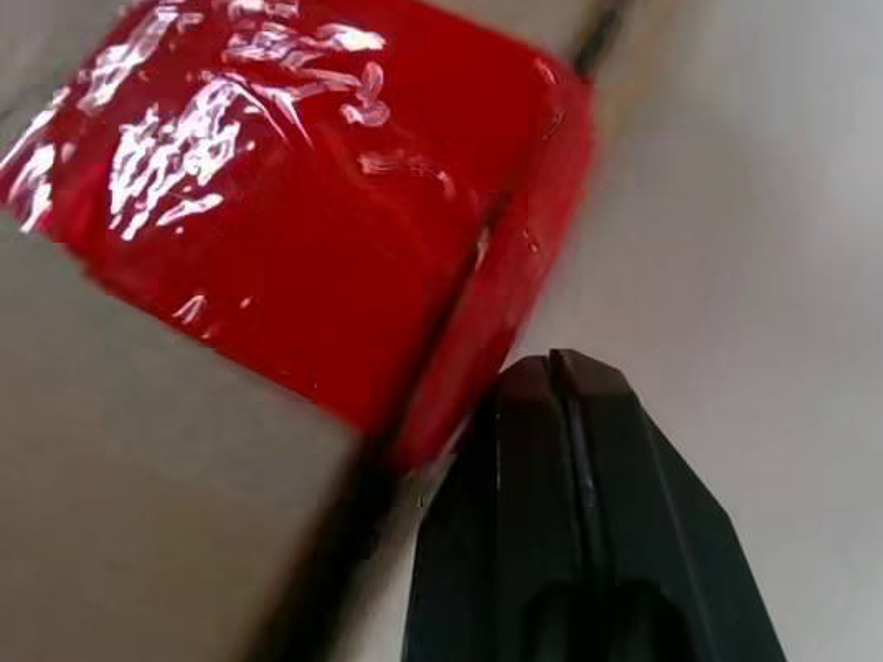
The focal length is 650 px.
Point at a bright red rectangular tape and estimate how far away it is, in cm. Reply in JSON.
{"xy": [321, 172], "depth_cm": 6.7}
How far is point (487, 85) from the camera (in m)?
0.068
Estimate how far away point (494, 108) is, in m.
0.068
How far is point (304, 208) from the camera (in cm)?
6.6
